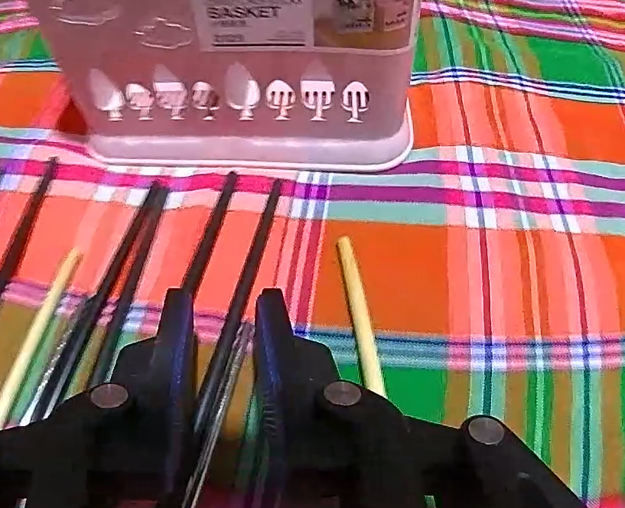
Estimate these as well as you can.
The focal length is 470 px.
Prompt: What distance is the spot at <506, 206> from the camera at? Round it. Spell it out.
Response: Seventeen centimetres

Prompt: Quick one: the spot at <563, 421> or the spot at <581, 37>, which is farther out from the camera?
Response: The spot at <581, 37>

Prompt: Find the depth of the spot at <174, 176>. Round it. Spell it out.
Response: Nineteen centimetres

